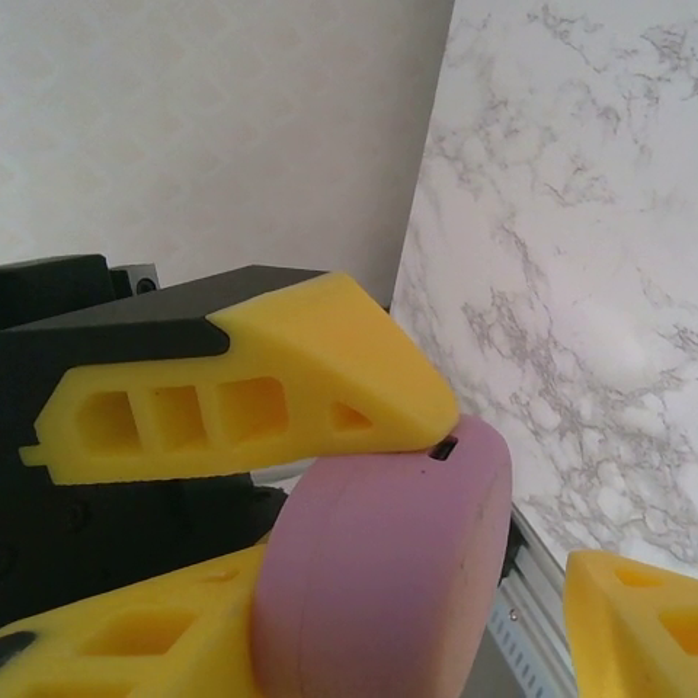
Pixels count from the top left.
| fingertips to the pink case @ (381, 582) | 0.024 metres. |
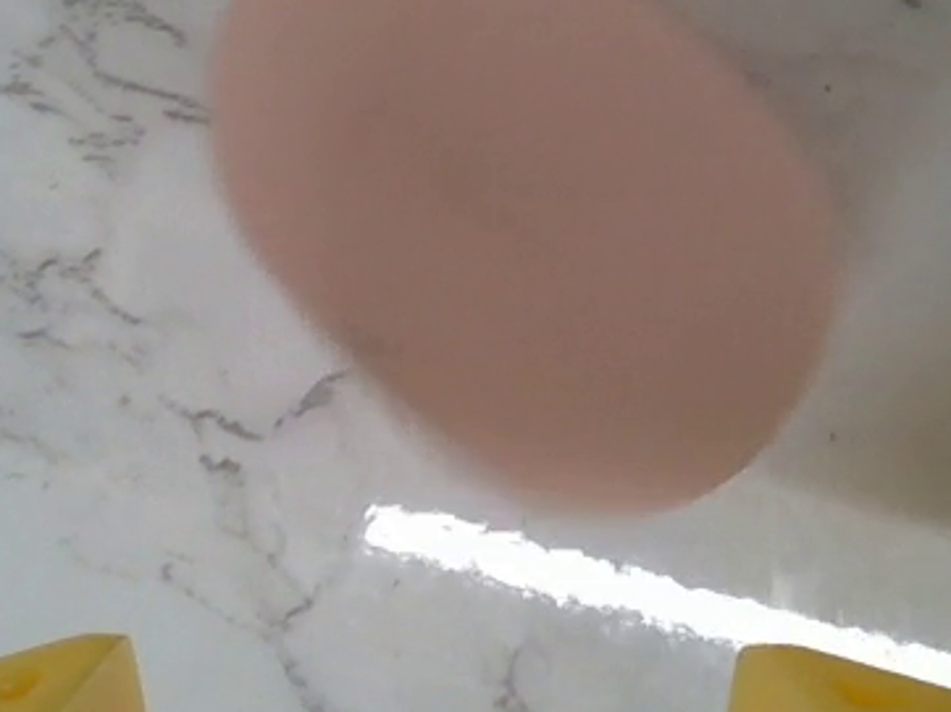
| fingertips to the pink case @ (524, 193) | 0.050 metres. |
